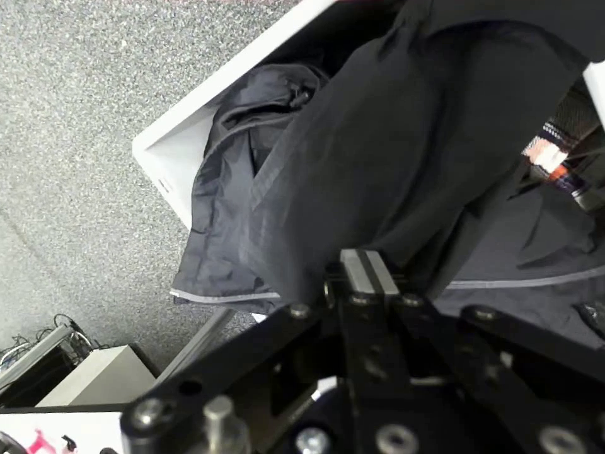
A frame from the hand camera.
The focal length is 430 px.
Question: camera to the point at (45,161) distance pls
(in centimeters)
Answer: 180.2 centimeters

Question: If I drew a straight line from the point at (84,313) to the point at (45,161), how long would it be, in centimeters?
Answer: 98.6 centimeters

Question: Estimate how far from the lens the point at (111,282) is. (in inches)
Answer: 82.1 inches

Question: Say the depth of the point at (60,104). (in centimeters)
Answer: 157.5 centimeters

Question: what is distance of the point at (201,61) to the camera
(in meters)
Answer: 1.222 meters

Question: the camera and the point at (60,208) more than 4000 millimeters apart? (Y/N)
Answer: N

